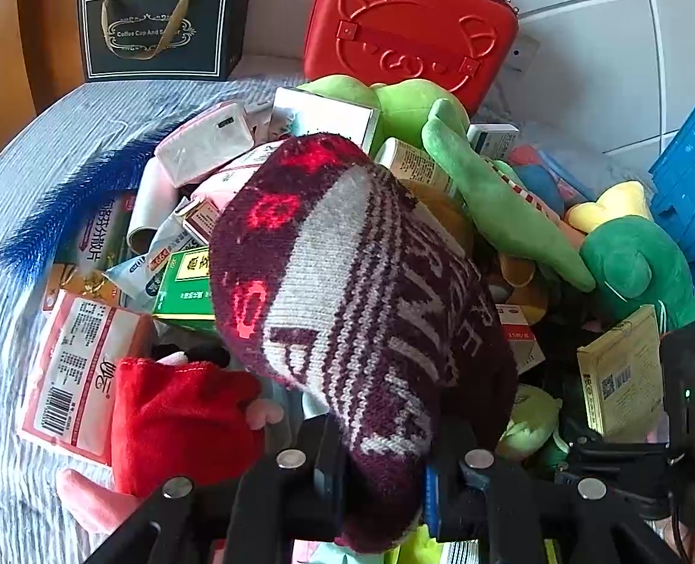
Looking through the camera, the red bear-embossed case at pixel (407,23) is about 0.419 metres away.
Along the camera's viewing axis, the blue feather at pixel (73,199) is 0.290 metres out.
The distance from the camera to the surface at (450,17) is 0.403 metres.
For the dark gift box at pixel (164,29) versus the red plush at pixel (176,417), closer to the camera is the red plush.
